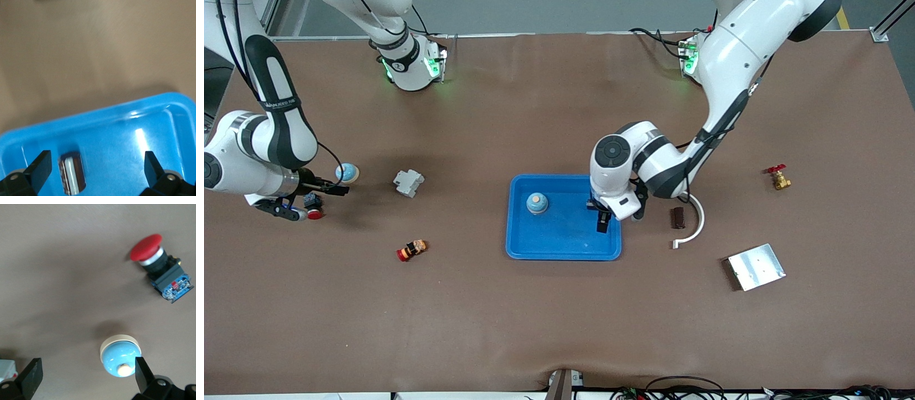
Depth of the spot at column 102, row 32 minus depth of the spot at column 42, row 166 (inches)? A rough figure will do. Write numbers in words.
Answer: three inches
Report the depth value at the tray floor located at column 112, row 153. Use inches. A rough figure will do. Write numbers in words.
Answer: nine inches
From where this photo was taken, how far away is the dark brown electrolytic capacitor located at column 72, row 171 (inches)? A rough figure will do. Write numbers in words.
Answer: eight inches
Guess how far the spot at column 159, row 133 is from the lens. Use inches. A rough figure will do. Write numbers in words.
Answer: eight inches
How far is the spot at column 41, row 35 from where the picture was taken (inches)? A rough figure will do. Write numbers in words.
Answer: nine inches
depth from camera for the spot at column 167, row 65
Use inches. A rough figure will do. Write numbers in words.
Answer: eight inches
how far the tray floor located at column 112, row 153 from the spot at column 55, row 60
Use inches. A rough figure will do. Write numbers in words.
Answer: six inches
